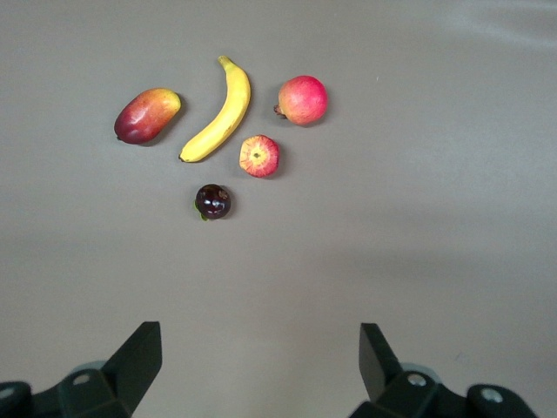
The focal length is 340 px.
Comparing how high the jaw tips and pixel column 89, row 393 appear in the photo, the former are higher.
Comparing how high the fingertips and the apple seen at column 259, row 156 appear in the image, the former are lower.
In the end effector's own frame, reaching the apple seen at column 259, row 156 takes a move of 2.5 cm to the left, 11.9 cm up and 38.5 cm forward.
